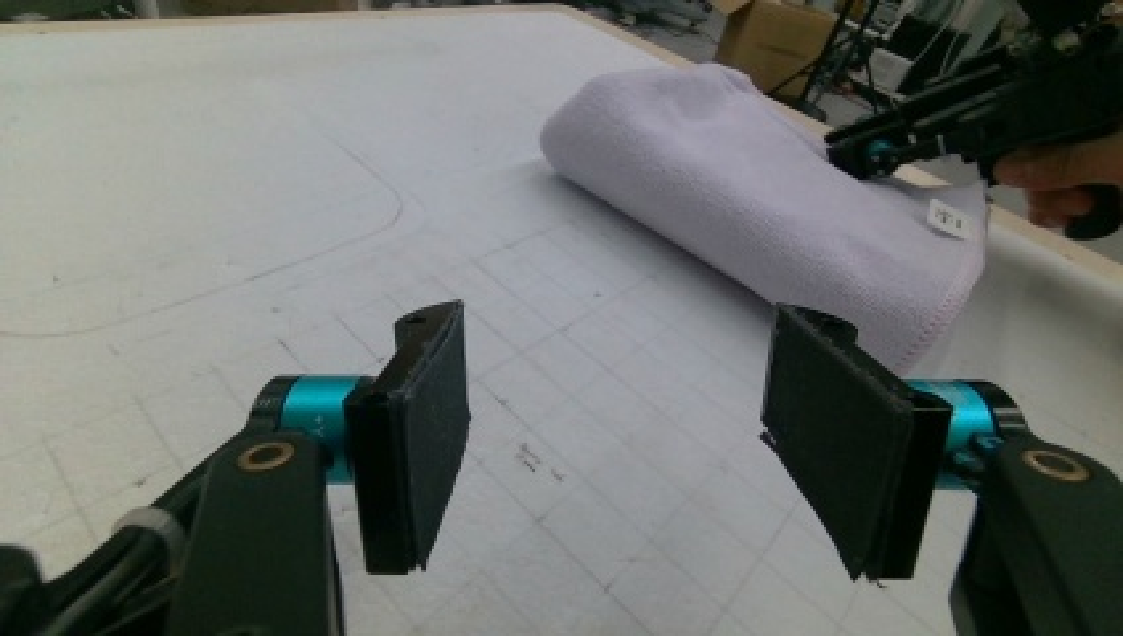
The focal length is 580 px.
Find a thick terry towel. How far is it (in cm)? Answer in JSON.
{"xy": [671, 139], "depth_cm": 25.4}
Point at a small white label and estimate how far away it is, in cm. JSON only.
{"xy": [949, 218], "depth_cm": 26.0}
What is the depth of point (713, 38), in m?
3.279
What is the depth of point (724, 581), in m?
0.150
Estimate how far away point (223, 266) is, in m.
0.197
